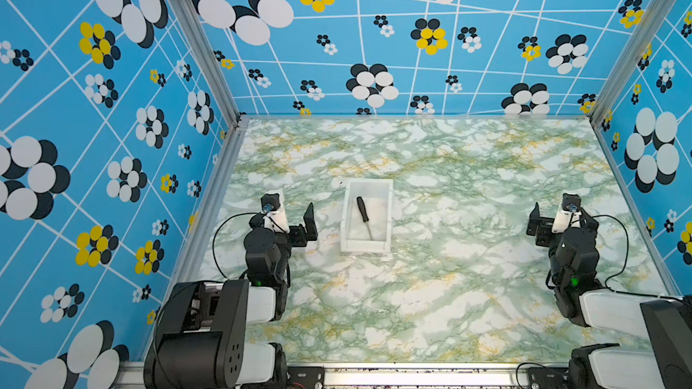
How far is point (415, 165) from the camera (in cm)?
110.9
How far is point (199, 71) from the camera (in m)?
1.077
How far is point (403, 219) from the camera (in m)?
0.995
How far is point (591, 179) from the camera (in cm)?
107.0
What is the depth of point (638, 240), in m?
0.951
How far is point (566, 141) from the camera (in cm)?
116.4
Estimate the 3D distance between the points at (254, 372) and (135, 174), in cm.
49.9
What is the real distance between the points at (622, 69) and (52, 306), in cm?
138.6
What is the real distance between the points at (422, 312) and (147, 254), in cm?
63.3
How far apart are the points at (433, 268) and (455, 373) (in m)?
0.221
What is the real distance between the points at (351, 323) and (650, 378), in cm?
54.8
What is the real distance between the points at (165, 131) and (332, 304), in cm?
57.4
